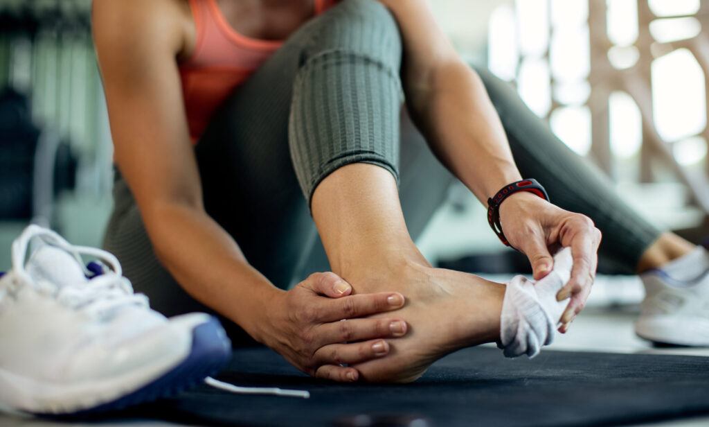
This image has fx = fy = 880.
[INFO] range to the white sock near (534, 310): 77.2 cm
